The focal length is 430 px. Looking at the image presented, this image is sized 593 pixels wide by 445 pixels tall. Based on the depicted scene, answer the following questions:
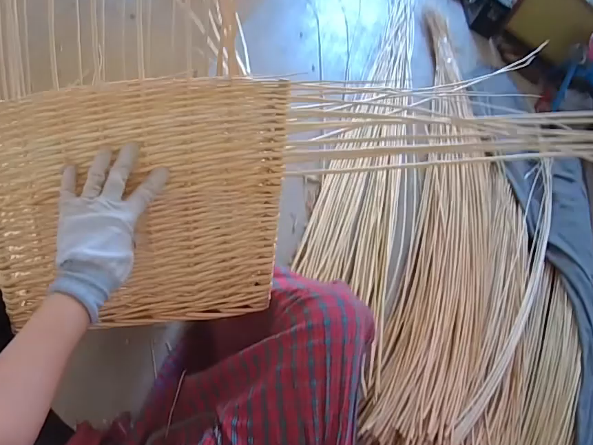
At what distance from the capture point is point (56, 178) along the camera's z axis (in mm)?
463

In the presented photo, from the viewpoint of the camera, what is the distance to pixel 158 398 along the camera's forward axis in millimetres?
633

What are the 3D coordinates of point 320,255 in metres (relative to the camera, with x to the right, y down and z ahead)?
(0.061, 0.082, 1.086)

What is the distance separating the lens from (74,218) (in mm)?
415

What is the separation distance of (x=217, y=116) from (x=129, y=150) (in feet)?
0.378

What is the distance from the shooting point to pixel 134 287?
554 millimetres

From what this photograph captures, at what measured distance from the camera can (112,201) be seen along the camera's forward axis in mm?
447

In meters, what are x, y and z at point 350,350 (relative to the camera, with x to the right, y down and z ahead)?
(0.078, 0.169, 0.553)

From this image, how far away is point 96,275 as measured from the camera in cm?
40.2

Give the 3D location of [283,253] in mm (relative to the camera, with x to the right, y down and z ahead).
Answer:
(-32, 76, 1066)

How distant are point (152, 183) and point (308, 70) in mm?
1024

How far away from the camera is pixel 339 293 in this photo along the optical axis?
586 millimetres

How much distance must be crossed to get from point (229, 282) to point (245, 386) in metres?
0.153

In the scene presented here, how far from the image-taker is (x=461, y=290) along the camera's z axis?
103.6 cm

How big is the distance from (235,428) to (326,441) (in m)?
0.127

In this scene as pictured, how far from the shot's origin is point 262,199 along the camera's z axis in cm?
58.1
